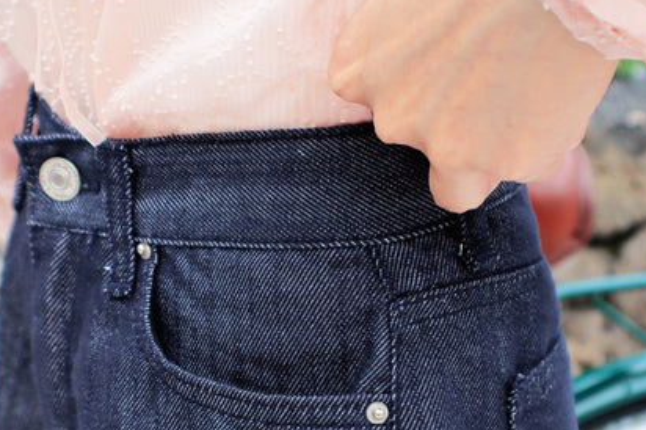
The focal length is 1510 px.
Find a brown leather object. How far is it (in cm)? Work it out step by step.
Pixel: (565, 207)
Edge pixels: (555, 262), (576, 148)
Span in pixels = sqrt((576 - 555)^2 + (262 - 148)^2) = 116 px
Actual span ≈ 6.3 cm
Depth = focal length * actual span / span in pixels = 1510 * 6.3 / 116 = 82.0 cm
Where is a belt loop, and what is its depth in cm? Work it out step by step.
Pixel: (119, 218)
Edge pixels: (115, 142), (124, 298)
Span in pixels = sqrt((124 - 115)^2 + (298 - 142)^2) = 156 px
Actual span ≈ 6.2 cm
Depth = focal length * actual span / span in pixels = 1510 * 6.2 / 156 = 60.0 cm
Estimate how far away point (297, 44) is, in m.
0.550
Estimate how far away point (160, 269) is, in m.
0.590
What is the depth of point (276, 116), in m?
0.570
